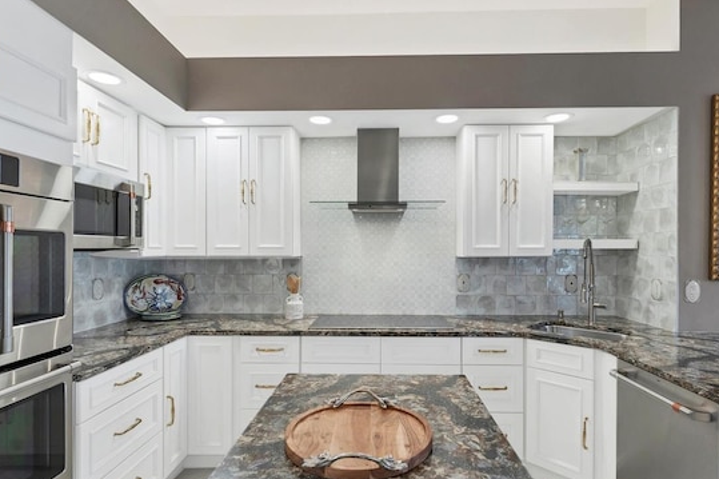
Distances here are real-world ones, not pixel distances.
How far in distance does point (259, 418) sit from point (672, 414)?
1651 mm

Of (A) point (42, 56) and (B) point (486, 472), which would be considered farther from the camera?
(A) point (42, 56)

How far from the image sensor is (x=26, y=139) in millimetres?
1432

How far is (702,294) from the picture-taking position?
7.60 feet

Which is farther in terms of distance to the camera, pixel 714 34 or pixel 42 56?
pixel 714 34

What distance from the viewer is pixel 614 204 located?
304 centimetres

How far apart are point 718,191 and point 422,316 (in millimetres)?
1945

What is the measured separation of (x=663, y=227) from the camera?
2.47 metres

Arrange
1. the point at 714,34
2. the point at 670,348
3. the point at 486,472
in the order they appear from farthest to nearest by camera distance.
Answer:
the point at 714,34
the point at 670,348
the point at 486,472

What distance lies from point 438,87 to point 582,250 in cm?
155

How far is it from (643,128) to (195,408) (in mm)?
3429

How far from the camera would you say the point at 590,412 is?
2.23 metres

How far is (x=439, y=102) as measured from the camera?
100 inches

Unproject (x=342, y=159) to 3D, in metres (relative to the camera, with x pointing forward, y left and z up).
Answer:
(3.22, 0.13, 0.61)

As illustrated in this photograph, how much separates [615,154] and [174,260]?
342 cm

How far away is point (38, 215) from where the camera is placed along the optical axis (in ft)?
4.69

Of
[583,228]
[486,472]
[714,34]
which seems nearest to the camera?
[486,472]

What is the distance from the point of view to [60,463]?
1.55m

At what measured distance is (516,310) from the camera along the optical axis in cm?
309

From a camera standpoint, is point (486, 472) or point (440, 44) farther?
point (440, 44)

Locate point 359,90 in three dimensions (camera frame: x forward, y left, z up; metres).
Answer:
(2.58, 0.00, 0.92)

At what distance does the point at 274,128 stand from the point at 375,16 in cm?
105

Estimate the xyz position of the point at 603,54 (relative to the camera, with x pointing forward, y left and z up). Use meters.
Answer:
(2.46, -1.46, 1.10)
